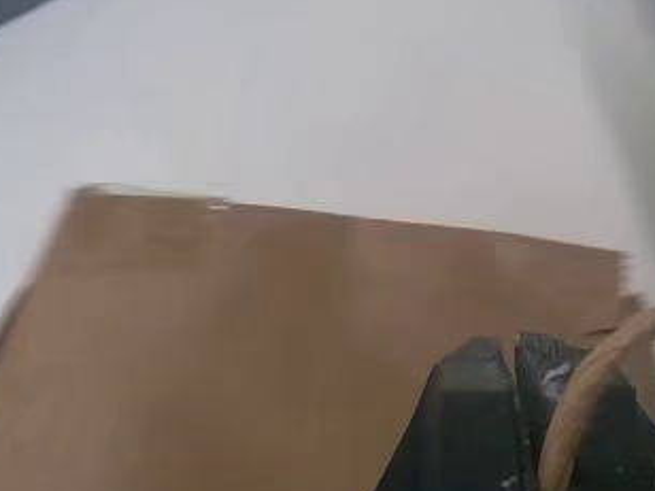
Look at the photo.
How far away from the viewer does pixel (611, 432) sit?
2.7 in.

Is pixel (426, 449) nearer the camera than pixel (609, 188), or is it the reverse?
Pixel (426, 449).

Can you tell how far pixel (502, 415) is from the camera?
2.7 in.

